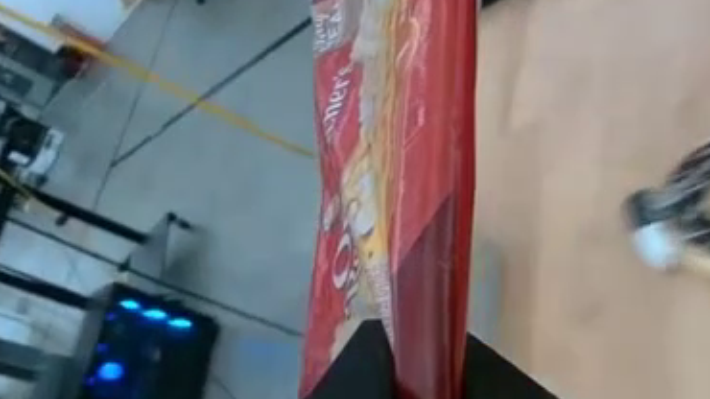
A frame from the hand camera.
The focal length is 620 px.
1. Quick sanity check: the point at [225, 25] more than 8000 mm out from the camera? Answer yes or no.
no
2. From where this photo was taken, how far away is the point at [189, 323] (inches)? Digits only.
97.9
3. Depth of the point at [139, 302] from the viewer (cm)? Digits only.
239.4
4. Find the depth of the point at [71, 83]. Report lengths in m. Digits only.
6.439
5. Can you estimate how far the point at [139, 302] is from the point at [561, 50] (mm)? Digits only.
2210
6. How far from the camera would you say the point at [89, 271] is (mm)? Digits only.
3647
